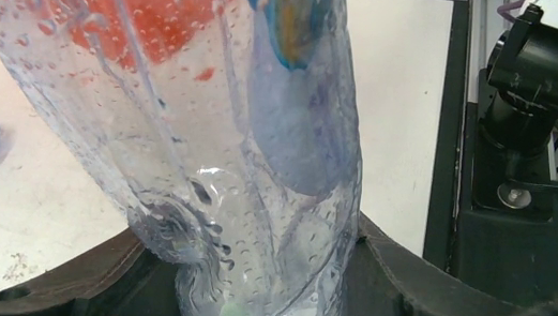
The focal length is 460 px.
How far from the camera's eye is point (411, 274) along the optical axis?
0.086 m

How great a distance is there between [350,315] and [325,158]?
44 mm

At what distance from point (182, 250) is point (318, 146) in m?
0.037

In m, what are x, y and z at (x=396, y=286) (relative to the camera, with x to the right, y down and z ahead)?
(0.020, 0.022, 0.079)

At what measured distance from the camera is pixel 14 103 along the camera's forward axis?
0.560 metres

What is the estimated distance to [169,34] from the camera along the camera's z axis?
67 mm

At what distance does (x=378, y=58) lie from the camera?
580 millimetres

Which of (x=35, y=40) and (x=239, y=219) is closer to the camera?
(x=35, y=40)

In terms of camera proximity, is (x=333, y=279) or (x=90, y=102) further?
(x=333, y=279)

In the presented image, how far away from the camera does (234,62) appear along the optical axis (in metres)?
0.073

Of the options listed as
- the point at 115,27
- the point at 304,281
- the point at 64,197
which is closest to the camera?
the point at 115,27

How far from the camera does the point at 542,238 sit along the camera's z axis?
411 millimetres

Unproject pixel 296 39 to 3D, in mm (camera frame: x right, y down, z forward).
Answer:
(3, -20, 76)

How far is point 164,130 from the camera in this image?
77 mm

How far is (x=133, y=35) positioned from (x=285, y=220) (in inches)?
1.89

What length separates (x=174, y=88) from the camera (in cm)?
7.3

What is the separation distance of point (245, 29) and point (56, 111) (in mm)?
35

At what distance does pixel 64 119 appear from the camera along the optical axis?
3.06 inches

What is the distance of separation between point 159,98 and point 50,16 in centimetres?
1.9

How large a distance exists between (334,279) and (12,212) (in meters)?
0.445

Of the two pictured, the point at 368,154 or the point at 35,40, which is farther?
the point at 368,154

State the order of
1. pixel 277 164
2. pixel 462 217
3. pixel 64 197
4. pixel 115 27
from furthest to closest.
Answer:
pixel 64 197, pixel 462 217, pixel 277 164, pixel 115 27

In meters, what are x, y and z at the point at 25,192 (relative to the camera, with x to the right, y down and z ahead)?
(-0.262, 0.035, 0.476)
